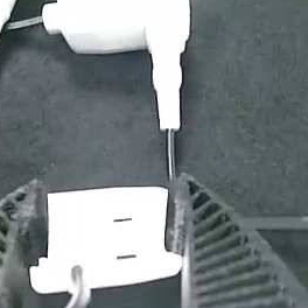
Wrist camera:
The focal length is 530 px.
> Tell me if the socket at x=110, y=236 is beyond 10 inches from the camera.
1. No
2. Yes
1
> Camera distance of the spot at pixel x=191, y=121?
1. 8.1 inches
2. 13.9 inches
1
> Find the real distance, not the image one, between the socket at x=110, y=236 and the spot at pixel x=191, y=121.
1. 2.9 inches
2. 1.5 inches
1
